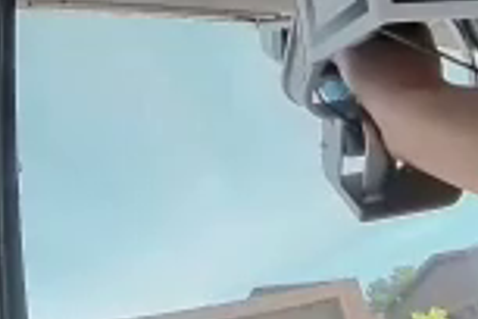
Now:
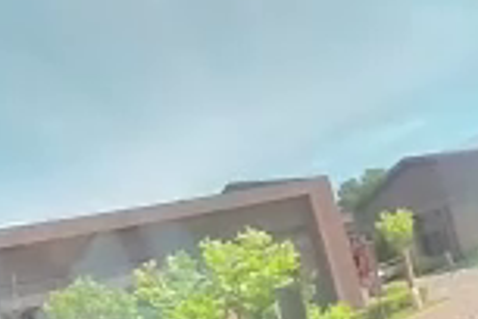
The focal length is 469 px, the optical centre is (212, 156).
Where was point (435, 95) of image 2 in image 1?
[477, 223]
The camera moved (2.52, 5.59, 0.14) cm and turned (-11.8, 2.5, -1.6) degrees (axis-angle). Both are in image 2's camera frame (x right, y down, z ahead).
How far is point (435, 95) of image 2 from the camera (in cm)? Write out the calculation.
In image 1: (477, 223)
Lens distortion: too large to triangulate
Depth by eye ≈ 55.6 cm
